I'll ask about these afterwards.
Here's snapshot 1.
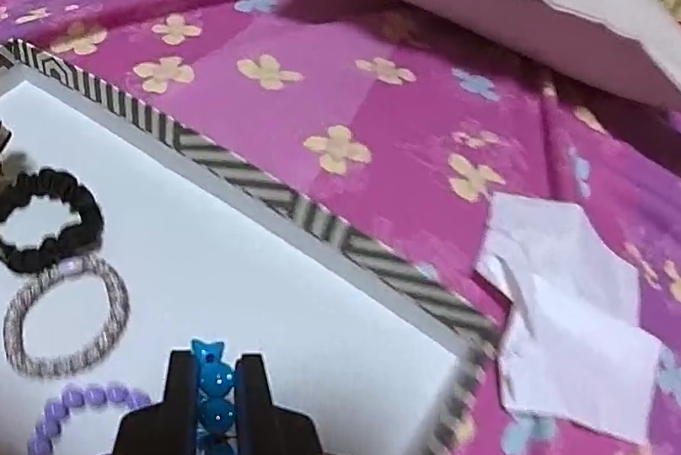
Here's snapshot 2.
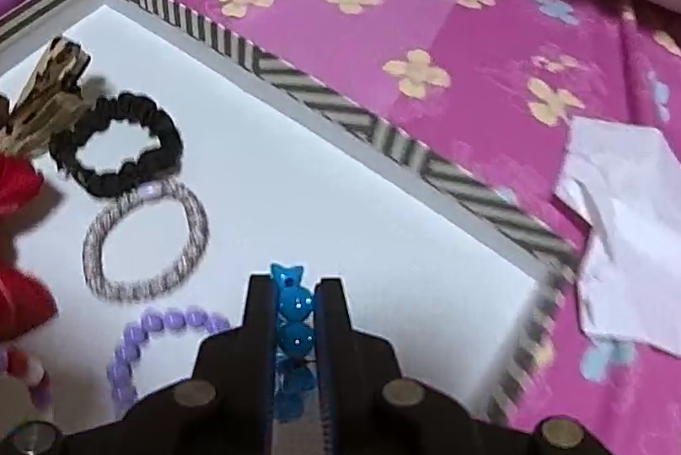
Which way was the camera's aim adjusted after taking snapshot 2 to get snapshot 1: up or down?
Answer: Up
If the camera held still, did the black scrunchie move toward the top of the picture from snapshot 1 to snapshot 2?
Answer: Yes
